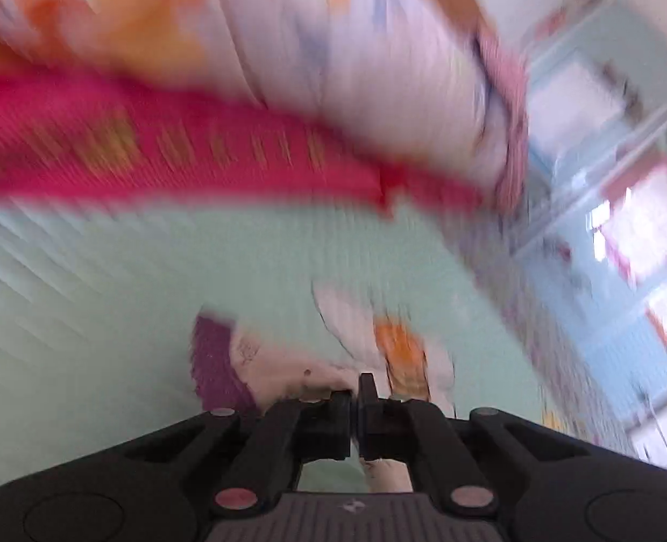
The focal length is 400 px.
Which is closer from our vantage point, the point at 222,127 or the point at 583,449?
the point at 583,449

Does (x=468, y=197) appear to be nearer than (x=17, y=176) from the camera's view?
No

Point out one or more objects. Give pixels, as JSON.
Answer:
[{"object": "cream cloth", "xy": [272, 372]}]

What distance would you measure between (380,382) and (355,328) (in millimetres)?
53

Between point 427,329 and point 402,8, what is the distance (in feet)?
1.127

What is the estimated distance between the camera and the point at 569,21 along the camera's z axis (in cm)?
162.9

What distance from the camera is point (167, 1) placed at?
165mm

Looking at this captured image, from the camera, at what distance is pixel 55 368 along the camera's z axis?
0.506 ft

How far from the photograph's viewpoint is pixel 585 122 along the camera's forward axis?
1717 mm

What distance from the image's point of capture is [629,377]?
1.734m

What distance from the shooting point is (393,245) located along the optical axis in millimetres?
522

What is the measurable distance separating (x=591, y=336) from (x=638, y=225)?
66.0cm

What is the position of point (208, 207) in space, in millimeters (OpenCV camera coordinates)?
(-100, -51, 309)

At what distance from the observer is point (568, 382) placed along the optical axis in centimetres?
81.0

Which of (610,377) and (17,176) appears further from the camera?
(610,377)

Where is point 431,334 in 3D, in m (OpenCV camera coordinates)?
(0.112, 0.073, 0.446)

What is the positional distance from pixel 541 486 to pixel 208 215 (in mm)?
293

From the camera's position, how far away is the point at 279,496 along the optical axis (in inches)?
2.40
